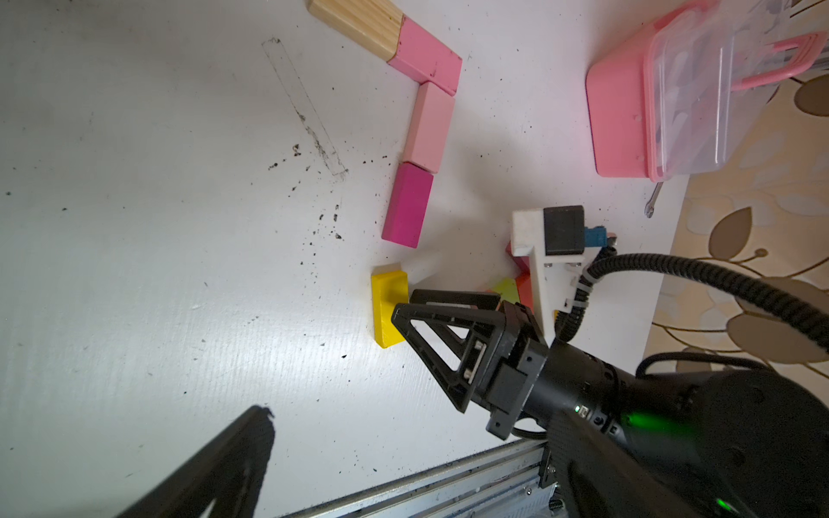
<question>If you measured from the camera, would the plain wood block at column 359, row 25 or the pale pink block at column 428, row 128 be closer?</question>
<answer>the plain wood block</answer>
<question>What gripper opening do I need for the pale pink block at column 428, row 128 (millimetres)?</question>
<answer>approx. 33 mm</answer>
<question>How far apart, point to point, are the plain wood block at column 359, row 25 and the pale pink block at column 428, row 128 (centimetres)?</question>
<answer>approx. 7.9 cm</answer>
